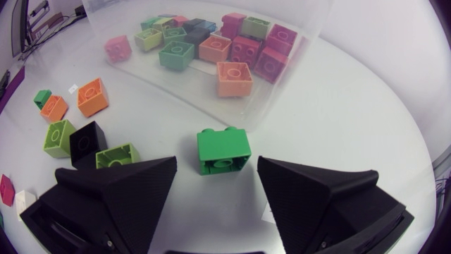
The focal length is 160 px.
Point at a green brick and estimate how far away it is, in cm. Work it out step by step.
Position in the image: (223, 149)
Edge pixels: (198, 152), (250, 149)
Apparent span = √((250 - 198)² + (152 - 149)²) = 52 px
Physical span ≈ 3.1 cm
Distance = focal length × physical span / apparent span = 160 × 3.1 / 52 = 9.5 cm
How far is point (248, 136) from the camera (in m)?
0.138
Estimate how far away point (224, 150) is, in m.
0.094
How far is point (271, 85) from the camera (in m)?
0.090
